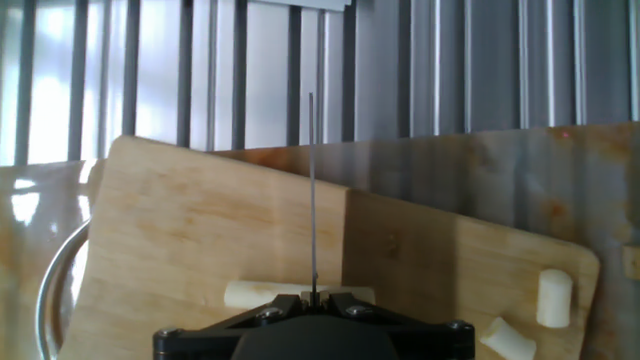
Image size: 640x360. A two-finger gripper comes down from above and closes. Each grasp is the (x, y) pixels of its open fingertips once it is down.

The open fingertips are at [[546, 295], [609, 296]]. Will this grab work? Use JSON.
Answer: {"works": false, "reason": "finger_hits_object"}

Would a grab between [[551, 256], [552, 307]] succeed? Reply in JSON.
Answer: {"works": false, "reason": "finger_hits_object"}

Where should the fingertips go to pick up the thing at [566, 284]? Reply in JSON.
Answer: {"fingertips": [[519, 293], [582, 297]]}

